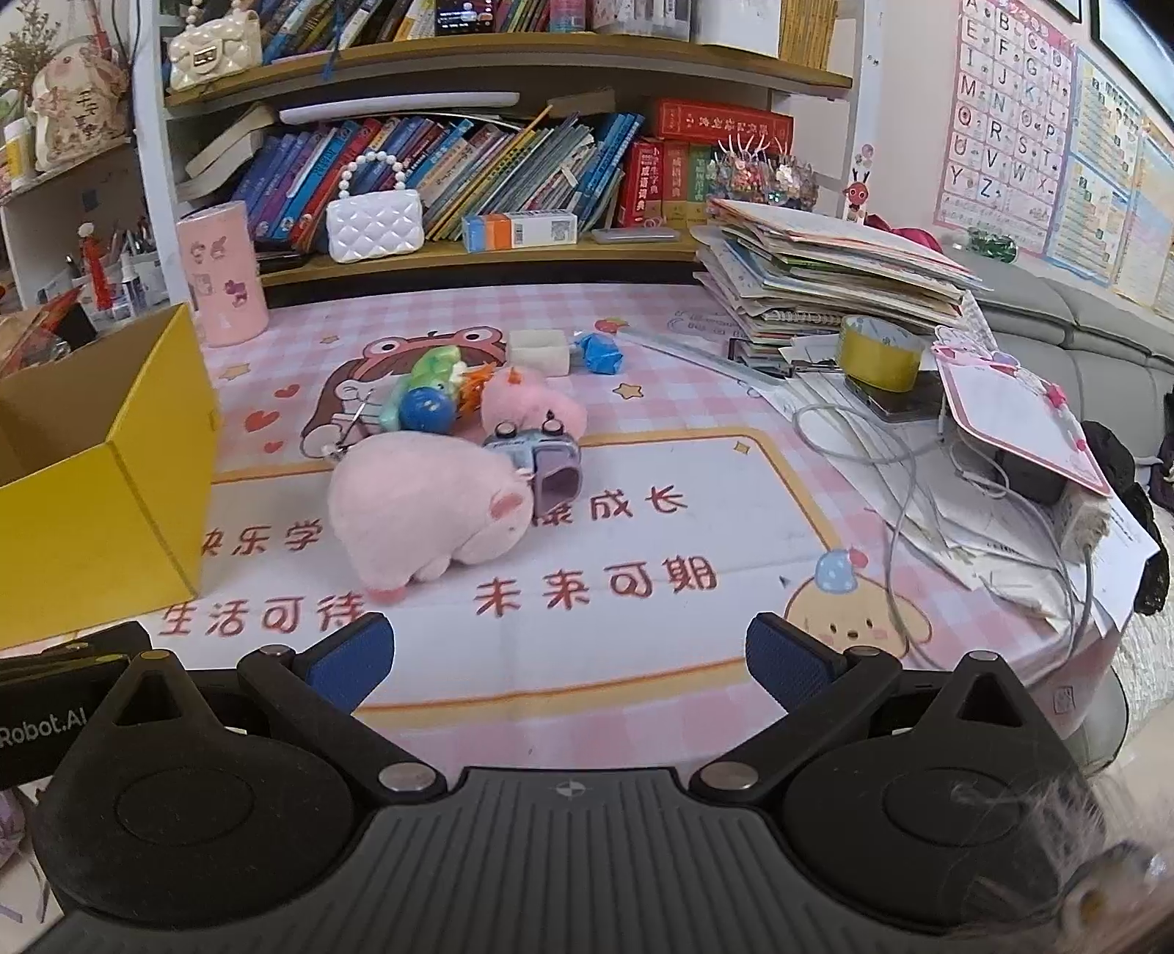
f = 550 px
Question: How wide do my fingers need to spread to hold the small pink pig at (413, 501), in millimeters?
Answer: Somewhere near 99 millimeters.

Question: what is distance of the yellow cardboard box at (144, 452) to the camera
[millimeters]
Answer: Roughly 239 millimeters.

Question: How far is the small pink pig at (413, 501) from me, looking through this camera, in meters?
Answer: It's 0.261 meters away.

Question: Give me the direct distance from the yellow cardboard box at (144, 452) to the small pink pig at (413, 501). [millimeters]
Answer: 164 millimeters

